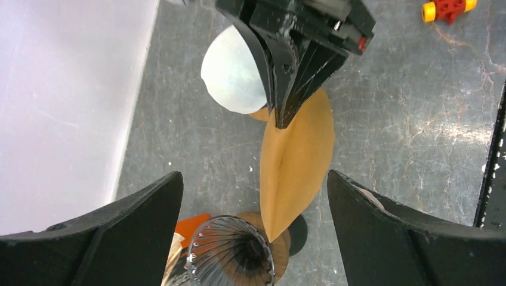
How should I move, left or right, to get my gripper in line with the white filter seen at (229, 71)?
left
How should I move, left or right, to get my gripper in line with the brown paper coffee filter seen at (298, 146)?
right
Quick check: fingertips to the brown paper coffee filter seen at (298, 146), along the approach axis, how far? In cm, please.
around 6.1 cm
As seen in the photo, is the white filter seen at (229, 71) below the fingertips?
no
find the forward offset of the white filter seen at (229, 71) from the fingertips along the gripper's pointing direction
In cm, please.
around 16.1 cm
